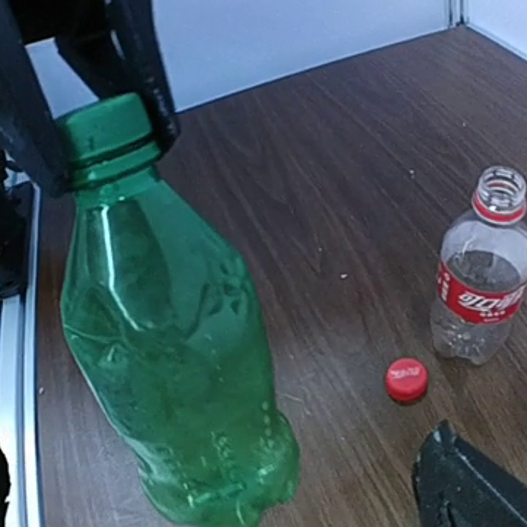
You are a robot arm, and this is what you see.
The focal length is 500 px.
**Question:** Suppose the image is cut down the middle and the two halves trade places. Would the green translucent plastic bottle seen at (x=161, y=308) then sit in the right-hand half?
A) no B) yes
**Answer:** B)

**Question:** Moving your eyes downward from the top of the picture, which do you hit first: the green cap seen at (x=99, y=130) or the green translucent plastic bottle seen at (x=161, y=308)?
A) the green translucent plastic bottle B) the green cap
**Answer:** B)

